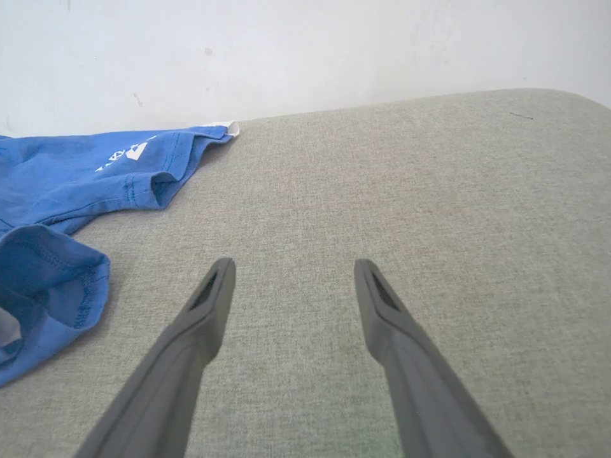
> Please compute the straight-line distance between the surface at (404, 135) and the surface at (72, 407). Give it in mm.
289
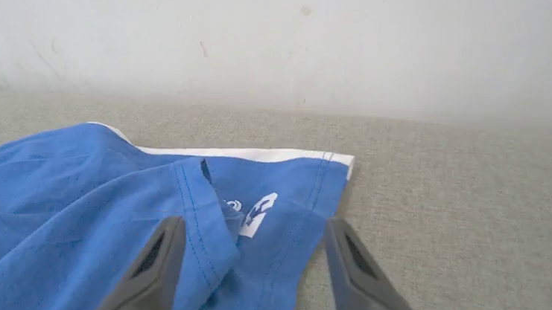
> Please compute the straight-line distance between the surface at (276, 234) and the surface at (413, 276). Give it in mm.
80
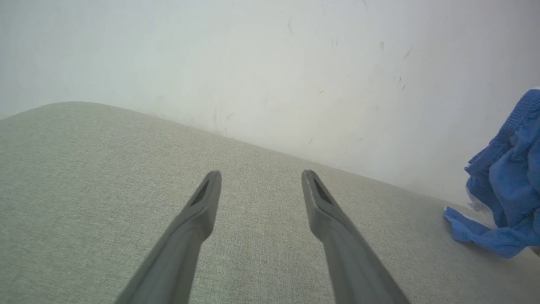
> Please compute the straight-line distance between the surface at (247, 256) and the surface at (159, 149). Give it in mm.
205
